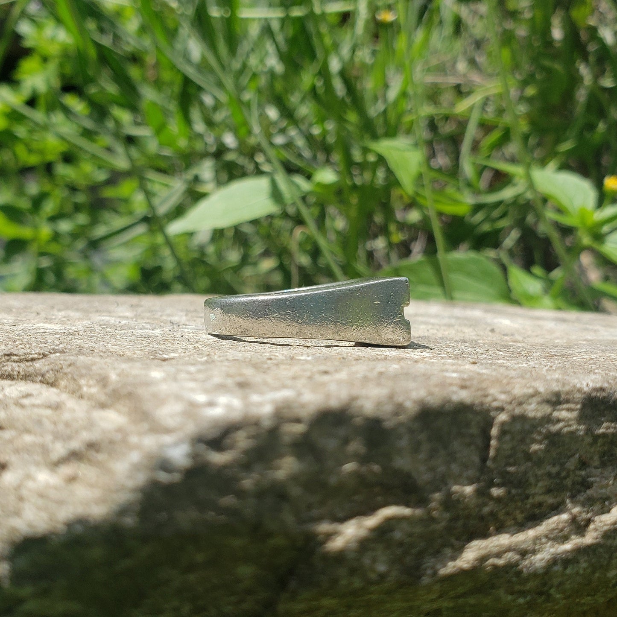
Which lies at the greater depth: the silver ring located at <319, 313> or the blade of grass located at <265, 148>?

the blade of grass

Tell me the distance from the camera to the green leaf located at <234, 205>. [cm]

19.3 centimetres

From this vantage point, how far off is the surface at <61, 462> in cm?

11.5 centimetres

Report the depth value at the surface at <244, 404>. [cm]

11.3 centimetres

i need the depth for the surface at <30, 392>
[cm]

12.4 centimetres

